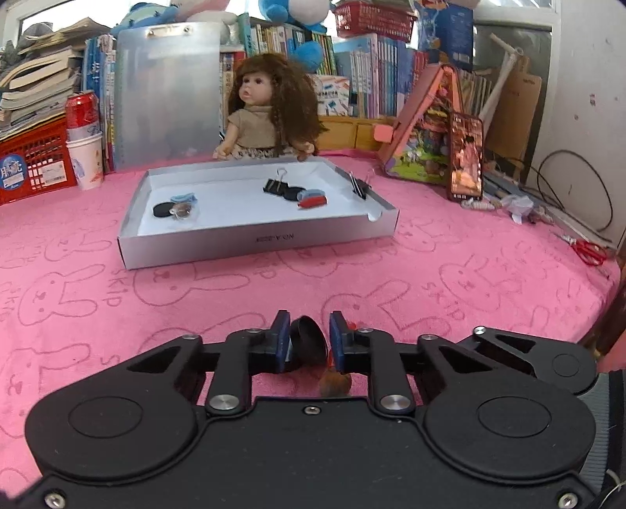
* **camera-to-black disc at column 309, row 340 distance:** 17 cm
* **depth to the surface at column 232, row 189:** 42 cm
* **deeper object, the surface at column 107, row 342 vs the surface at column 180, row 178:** the surface at column 180, row 178
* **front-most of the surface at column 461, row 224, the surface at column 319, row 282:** the surface at column 319, row 282
